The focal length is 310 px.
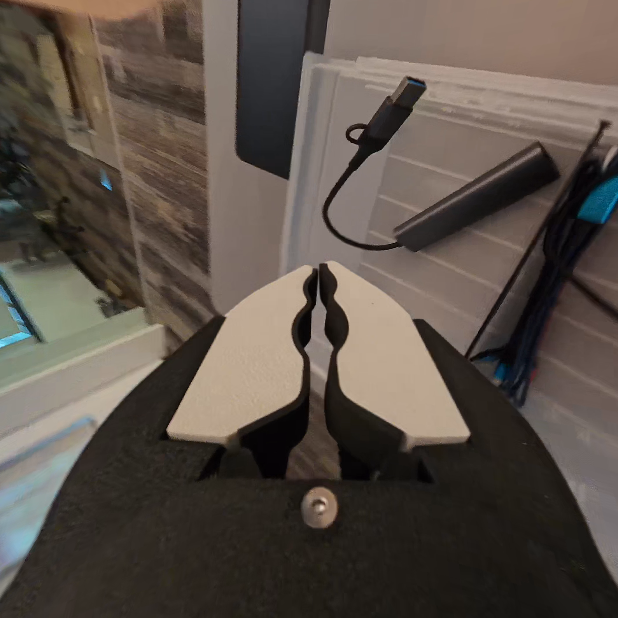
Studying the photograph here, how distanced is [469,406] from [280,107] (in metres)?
0.337

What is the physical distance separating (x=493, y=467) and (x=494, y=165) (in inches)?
8.61

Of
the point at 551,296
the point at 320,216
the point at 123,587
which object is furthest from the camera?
the point at 320,216

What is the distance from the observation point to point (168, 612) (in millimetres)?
43

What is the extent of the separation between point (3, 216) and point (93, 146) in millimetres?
1722

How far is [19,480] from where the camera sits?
7.929 feet

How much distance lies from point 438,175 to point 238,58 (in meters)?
0.255

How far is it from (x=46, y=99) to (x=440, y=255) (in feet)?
13.478

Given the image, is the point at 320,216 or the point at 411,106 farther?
the point at 320,216

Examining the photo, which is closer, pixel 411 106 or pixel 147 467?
pixel 147 467

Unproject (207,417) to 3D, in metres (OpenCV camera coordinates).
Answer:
(-0.021, 0.023, 0.070)

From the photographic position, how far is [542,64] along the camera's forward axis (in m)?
0.170

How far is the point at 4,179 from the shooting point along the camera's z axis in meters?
4.173

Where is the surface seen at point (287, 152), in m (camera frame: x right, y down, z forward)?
(-0.022, -0.169, 0.325)

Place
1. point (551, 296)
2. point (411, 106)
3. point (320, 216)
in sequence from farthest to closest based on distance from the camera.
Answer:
point (320, 216) > point (551, 296) > point (411, 106)

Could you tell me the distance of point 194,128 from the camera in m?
1.577

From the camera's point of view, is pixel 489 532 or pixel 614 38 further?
pixel 614 38

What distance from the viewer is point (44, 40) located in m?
2.272

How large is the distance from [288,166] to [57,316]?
4.276 m

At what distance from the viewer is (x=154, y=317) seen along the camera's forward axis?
3148 mm

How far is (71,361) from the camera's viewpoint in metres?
2.646

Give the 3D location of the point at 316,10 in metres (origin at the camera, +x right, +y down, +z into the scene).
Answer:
(0.008, -0.252, 0.246)

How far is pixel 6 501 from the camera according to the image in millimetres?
2315
